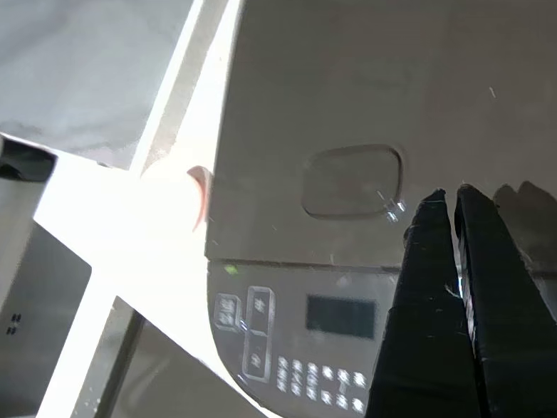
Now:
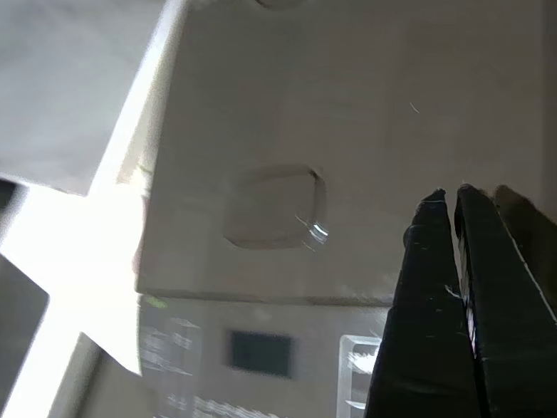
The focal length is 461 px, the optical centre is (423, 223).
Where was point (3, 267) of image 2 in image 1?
[40, 237]
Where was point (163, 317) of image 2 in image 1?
[235, 282]
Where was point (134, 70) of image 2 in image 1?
[168, 47]
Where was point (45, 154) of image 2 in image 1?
[85, 128]
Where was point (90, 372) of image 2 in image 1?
[128, 338]
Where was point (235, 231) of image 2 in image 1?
[307, 202]
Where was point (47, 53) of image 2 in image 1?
[87, 28]
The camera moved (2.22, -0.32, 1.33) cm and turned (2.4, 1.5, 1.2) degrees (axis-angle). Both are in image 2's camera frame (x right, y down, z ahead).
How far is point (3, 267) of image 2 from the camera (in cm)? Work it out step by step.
In image 1: (40, 237)
Lens distortion: too large to triangulate
Estimated depth ≈ 87.9 cm
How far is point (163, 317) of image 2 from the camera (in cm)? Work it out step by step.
In image 1: (235, 282)
Lens distortion: small
Corrected for the turn = (235, 282) rotated by (-2.4, -1.5, -1.2) degrees = (221, 307)
Parallax in x = 221 - 163 = 58 px
Pixels from centre = 221 - 423 = -202 px
Depth = (focal length * move right - pixels from centre * move ahead) / parallax = (461 * 2.22 - (-202) * 1.33) / 58 = (1023.42 - (-268.66)) / 58 = 1292.08 / 58 = 22.3 cm
